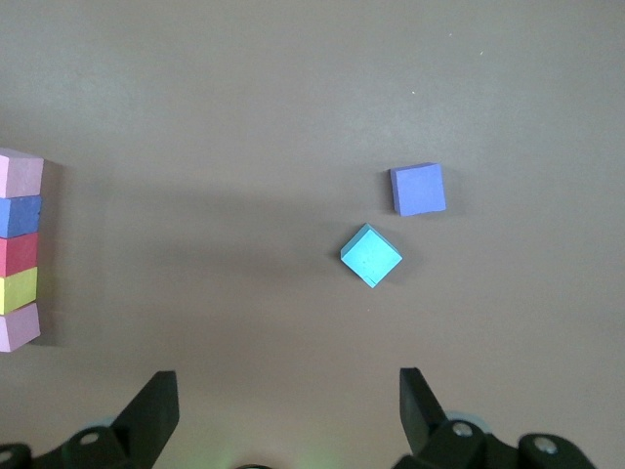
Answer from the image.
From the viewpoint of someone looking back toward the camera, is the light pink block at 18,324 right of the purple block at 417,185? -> Yes
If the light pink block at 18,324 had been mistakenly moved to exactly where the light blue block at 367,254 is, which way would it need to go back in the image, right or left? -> Left
